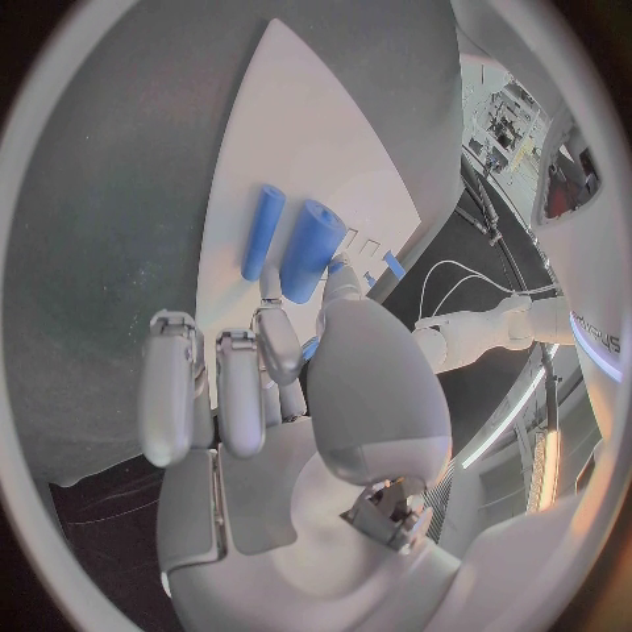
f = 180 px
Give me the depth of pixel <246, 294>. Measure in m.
Pixel <246, 294> sits about 0.146 meters away.

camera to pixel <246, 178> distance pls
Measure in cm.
I'd say 8.0 centimeters.

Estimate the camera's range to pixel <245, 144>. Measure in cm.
I'd say 6.6 centimeters.

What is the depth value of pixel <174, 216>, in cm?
7.0 centimeters, roughly.

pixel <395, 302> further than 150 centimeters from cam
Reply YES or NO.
NO

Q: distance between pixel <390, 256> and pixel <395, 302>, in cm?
Straight line: 51.3 centimeters.

